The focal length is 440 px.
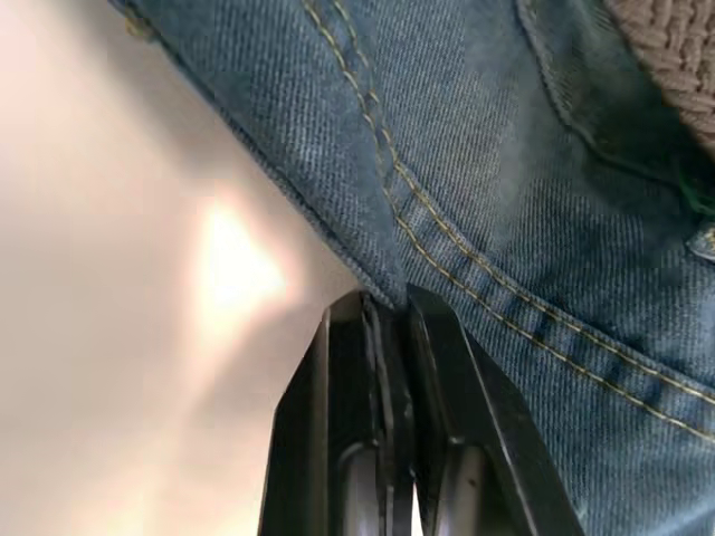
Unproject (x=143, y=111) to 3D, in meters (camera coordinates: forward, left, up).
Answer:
(0.077, 0.039, 0.027)

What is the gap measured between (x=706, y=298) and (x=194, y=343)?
0.358 feet

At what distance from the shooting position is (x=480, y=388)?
2.49 inches

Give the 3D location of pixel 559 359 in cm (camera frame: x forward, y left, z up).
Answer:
(9.4, -4.4, -2.2)

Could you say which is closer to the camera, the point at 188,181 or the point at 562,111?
the point at 188,181

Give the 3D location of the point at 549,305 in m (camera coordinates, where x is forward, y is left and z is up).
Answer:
(0.098, -0.044, -0.010)

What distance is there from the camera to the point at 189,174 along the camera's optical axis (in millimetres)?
82

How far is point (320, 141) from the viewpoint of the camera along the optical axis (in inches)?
2.82

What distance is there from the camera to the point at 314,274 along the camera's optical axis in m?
0.09

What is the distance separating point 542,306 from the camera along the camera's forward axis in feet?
0.32

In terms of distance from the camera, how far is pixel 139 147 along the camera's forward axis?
0.08 meters

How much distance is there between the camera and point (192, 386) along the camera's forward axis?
0.09 meters

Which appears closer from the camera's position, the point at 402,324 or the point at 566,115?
the point at 402,324

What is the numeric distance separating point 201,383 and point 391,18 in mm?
88

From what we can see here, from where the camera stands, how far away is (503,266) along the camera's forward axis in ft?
0.33

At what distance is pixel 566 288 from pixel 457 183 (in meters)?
0.04

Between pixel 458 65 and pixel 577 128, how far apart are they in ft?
0.12

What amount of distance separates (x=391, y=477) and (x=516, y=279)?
0.185ft

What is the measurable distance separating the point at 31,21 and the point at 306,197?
57 millimetres

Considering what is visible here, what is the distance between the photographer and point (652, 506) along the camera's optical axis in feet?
0.29
